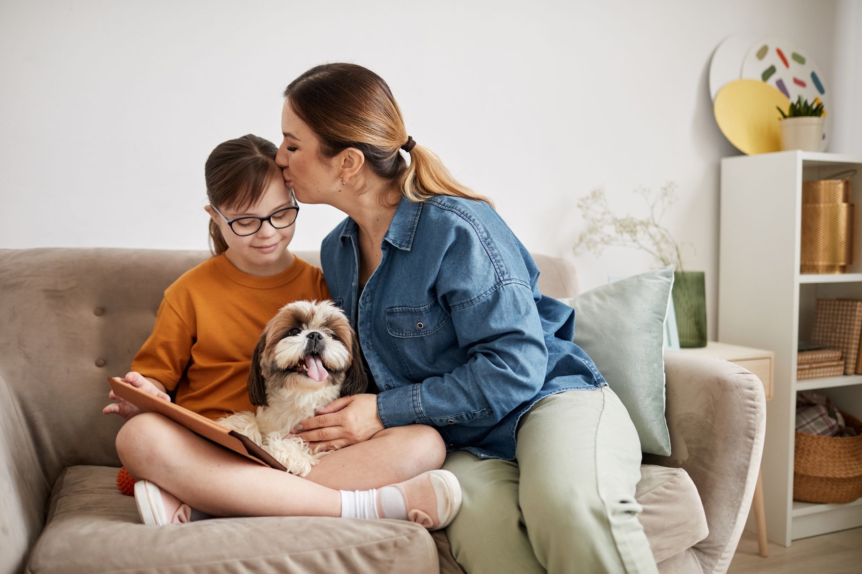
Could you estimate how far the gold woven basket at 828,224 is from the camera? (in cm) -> 275
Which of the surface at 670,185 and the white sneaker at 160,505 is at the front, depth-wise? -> white sneaker at 160,505
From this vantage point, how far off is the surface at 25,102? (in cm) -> 221
